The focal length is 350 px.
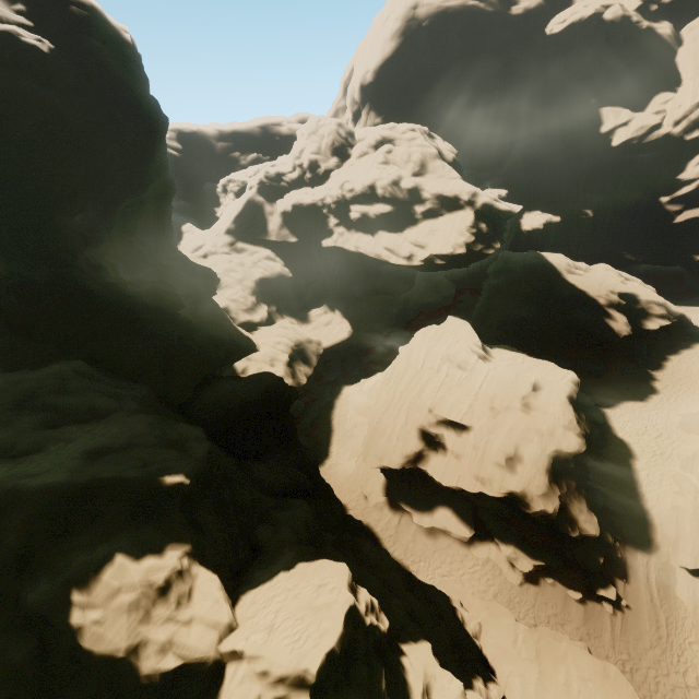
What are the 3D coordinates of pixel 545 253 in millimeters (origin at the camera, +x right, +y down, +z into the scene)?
(24786, -12083, 44188)

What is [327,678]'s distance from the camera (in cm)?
976

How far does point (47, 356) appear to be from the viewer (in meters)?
17.9

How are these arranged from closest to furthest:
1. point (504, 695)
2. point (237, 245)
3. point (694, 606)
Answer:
point (504, 695) → point (694, 606) → point (237, 245)

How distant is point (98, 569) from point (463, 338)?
93.8 feet

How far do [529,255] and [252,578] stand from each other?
149ft

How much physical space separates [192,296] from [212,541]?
1802 cm

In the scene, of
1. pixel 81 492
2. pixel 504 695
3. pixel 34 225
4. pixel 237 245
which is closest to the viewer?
pixel 81 492

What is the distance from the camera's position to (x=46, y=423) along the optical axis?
47.2ft

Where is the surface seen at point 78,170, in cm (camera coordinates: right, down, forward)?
(-1513, -996, 1948)

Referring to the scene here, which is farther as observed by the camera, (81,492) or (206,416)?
(206,416)

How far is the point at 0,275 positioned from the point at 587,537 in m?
34.1

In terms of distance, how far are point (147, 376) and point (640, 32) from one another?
88.1 meters

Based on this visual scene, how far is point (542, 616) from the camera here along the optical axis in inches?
755

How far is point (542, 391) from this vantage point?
84.7 feet

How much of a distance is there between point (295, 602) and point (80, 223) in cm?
2262

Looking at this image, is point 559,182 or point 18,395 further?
point 559,182

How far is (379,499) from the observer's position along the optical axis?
25688mm

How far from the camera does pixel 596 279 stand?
41.3m

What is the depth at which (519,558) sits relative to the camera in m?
21.1

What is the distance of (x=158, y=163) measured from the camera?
81.0ft

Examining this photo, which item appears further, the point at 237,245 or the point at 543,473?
the point at 237,245

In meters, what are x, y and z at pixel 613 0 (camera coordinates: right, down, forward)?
(46.84, -61.97, 62.06)
